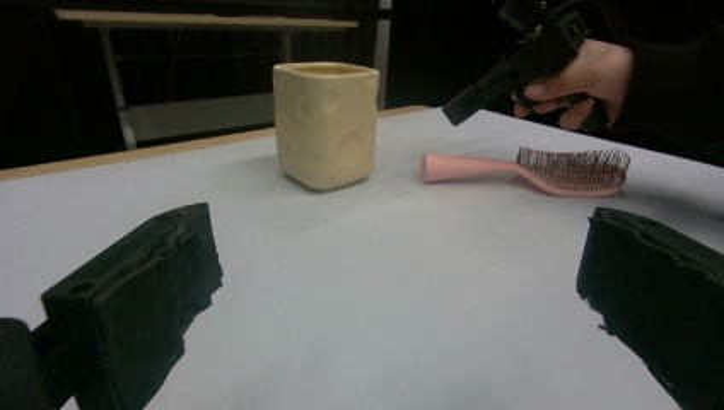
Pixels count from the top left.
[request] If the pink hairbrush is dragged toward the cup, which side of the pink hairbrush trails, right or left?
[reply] right
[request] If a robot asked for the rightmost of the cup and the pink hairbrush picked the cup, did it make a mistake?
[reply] yes
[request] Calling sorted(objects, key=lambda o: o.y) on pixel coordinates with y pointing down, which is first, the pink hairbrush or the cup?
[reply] the cup
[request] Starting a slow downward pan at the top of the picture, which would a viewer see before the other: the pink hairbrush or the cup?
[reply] the cup
